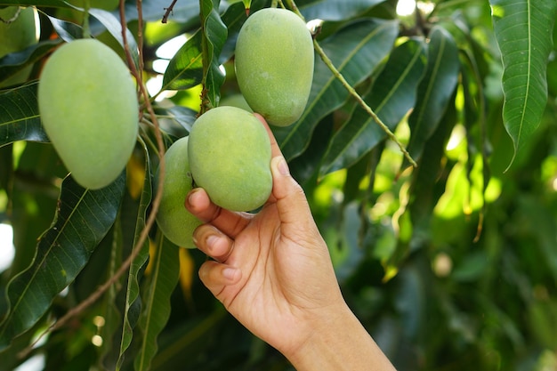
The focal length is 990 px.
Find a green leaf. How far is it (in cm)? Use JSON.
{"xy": [326, 87], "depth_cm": 82.9}
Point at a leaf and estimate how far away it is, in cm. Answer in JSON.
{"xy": [136, 266], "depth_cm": 64.4}
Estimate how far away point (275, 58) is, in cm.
63.0
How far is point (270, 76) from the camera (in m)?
0.63
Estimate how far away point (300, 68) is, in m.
0.64
